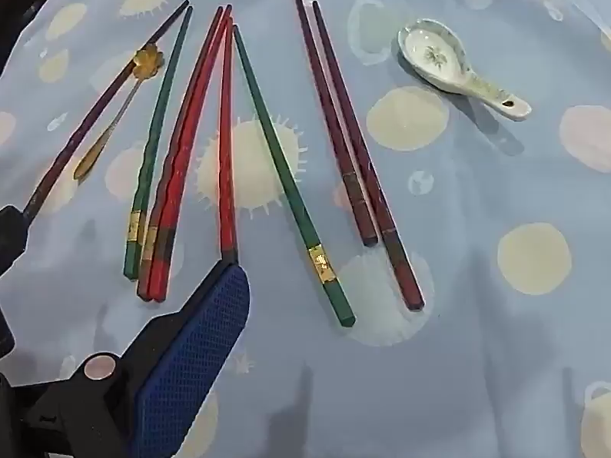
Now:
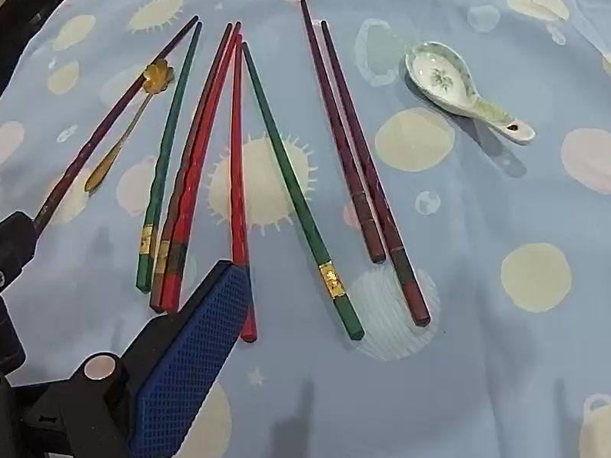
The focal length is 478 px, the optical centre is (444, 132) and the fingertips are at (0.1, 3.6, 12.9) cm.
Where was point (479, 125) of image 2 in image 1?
[474, 103]
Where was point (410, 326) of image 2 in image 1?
[402, 310]
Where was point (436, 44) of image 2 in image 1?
[429, 21]
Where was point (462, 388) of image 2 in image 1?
[457, 376]
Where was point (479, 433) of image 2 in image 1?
[476, 423]
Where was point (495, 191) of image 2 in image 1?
[491, 170]
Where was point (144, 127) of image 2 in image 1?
[133, 113]
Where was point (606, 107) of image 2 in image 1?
[605, 84]
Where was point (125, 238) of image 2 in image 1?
[113, 225]
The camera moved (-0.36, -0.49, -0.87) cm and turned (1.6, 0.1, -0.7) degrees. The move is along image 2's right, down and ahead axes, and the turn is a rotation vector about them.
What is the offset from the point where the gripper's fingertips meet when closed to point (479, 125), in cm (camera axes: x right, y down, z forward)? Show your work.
Same point in image 1: (474, 103)
Lens distortion: small
With the camera's turn undone = (474, 103) rotated by (-1.6, -0.1, 0.7) degrees = (473, 117)
Disparity in y = 117 - 125 = -8 px, too small to triangulate
Depth by eye: about 28.5 cm
Right of the camera = (x - centre x) * depth / focal length = (479 - 444) * 28.5 / 478 = 2.1 cm
Down from the camera = (y - centre y) * depth / focal length = (125 - 132) * 28.5 / 478 = -0.4 cm
Offset = (right, down, depth) - fingertips = (2.1, -0.4, 28.5) - (0.1, 3.6, 12.9) = (2.0, -4.0, 15.6) cm
Would closing now pinch that exact spot? no
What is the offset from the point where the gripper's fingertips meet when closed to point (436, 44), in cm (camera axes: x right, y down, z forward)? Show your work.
Same point in image 1: (429, 21)
Lens distortion: small
With the camera's turn undone = (429, 21) rotated by (-1.6, -0.1, 0.7) degrees = (430, 35)
Disparity in y = 35 - 44 = -9 px, too small to triangulate
Depth by eye: about 31.7 cm
Right of the camera = (x - centre x) * depth / focal length = (436 - 444) * 31.7 / 478 = -0.5 cm
Down from the camera = (y - centre y) * depth / focal length = (44 - 132) * 31.7 / 478 = -5.8 cm
Offset = (right, down, depth) - fingertips = (-0.5, -5.8, 31.7) - (0.1, 3.6, 12.9) = (-0.6, -9.4, 18.8) cm
Would closing now pinch that exact spot? no
